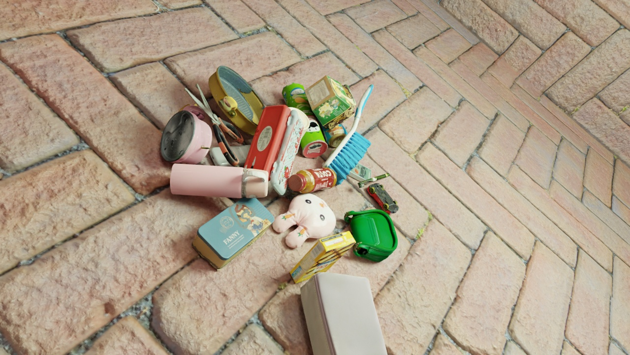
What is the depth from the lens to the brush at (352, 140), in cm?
127.1
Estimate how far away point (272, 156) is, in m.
1.017
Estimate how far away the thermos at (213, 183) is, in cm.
94.2
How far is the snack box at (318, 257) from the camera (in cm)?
95.4
